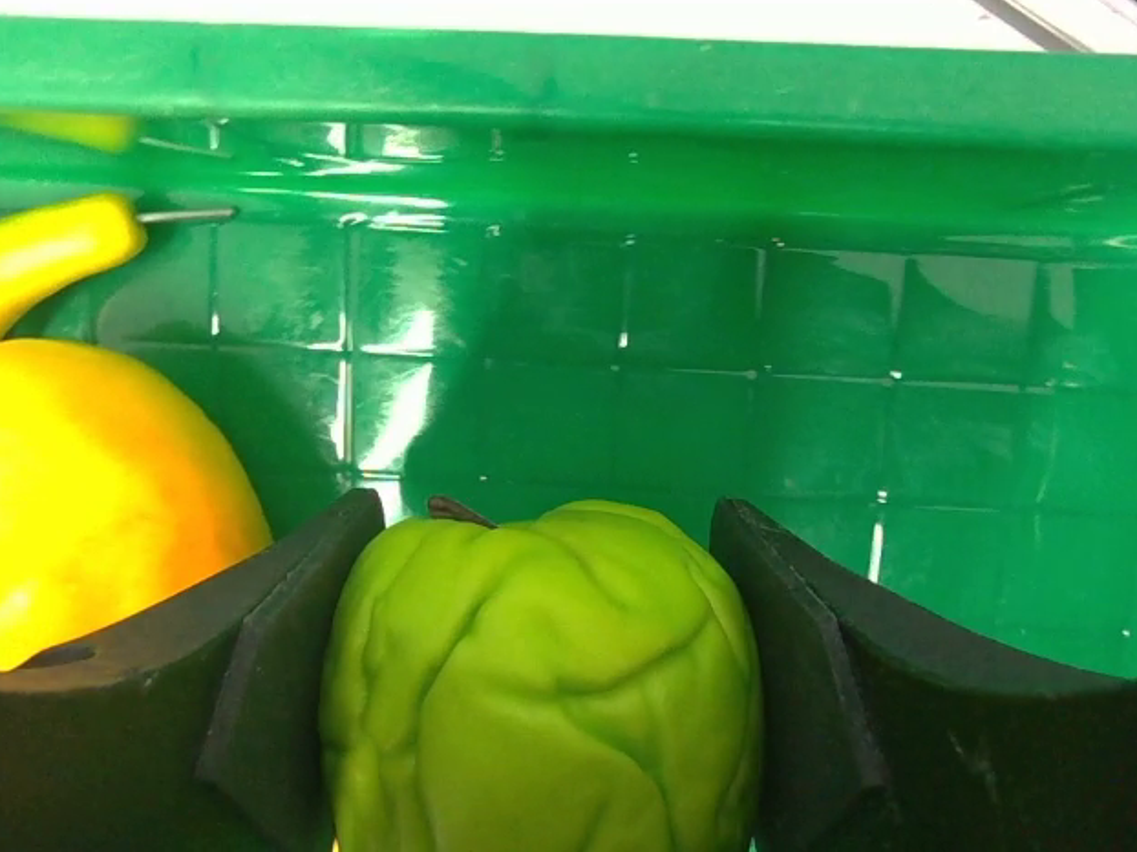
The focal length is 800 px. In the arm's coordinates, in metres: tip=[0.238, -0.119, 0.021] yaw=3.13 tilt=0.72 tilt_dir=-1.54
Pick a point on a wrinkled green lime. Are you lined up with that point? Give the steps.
Wrinkled green lime: at (543, 679)
Going straight down, the gripper lands at: (546, 509)
Gap right in the picture ≈ 0.003 m
Gap up in the picture ≈ -0.002 m
Picture right, in the arm's axes = (cos(yaw), sin(yaw)) = (cos(3.13), sin(3.13)) = (-1.000, 0.012)
Picture up, in the arm's axes = (-sin(yaw), cos(yaw)) = (-0.012, -1.000)
Move = gap right × picture right + gap up × picture up = 0.003 × (-1.000, 0.012) + (-0.002) × (-0.012, -1.000) = (-0.003, 0.002) m
Goal = tip + move = (0.238, -0.119) + (-0.003, 0.002) = (0.235, -0.117) m
Length of the move = √((-0.003)² + 0.002²) = 0.004 m
Lined up (within 0.02 m)? 0.004 < 0.02, so yes
